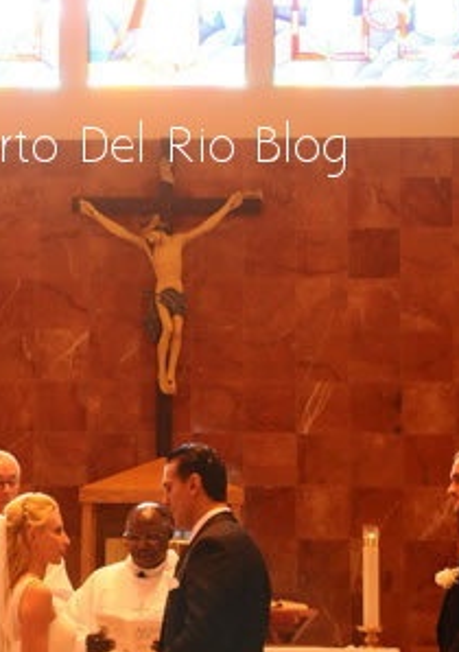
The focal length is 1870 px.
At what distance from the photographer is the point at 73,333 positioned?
10867 millimetres

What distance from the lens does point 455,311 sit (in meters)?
10.8

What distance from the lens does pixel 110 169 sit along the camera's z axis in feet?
36.0

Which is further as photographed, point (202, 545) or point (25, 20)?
point (25, 20)

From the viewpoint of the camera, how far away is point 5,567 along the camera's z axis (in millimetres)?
5841

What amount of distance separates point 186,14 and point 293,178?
1330mm

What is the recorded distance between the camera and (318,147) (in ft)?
36.2

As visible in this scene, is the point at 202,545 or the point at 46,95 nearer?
the point at 202,545

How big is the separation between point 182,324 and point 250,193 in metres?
0.86

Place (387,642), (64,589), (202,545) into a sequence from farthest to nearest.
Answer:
(387,642) > (64,589) > (202,545)

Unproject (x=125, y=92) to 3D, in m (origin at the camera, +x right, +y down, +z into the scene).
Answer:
(-0.62, -1.39, 11.16)

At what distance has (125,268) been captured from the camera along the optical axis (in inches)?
428

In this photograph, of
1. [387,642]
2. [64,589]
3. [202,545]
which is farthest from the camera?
[387,642]

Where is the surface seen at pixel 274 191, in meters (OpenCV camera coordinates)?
(0.26, -0.79, 10.94)

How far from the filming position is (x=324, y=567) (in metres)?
10.6

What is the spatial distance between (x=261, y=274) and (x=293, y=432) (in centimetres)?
94

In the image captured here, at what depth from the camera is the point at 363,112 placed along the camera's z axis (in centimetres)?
1109

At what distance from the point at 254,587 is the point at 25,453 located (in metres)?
5.38

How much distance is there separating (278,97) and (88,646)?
5028 millimetres

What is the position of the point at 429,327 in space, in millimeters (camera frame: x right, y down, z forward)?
(1152, 7, 10834)

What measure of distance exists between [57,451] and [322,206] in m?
2.10

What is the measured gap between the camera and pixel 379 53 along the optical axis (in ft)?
37.4
